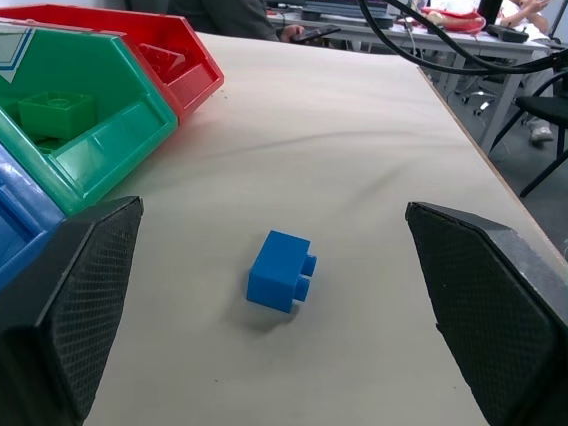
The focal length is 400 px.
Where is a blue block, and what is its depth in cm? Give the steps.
Location: (278, 283)
Opposite edges: (254, 263), (308, 279)
Apparent span = √((308 − 254)² + (279 − 263)²) = 56 px
Real span ≈ 2.3 cm
Distance from the camera = focal length × real span ÷ apparent span = 400 × 2.3 ÷ 56 = 16.4 cm
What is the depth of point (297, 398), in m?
0.125
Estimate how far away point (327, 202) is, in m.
0.233
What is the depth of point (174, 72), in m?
0.287
